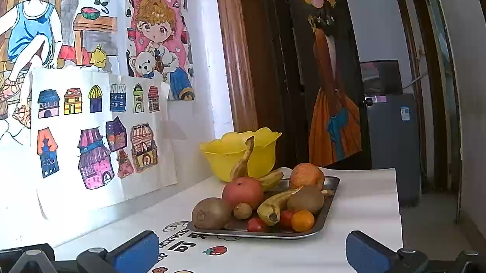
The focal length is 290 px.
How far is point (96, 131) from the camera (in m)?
0.487
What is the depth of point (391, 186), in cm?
52.9
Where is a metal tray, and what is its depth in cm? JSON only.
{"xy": [321, 220], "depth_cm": 38.1}
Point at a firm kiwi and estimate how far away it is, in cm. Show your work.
Location: (211, 212)
Edges: (192, 211), (231, 216)
Apparent span = √((231 − 192)² + (216 − 211)²) = 39 px
True span ≈ 5.7 cm
Distance = focal length × true span / apparent span = 290 × 5.7 / 39 = 42.4 cm
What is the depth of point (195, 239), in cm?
40.5
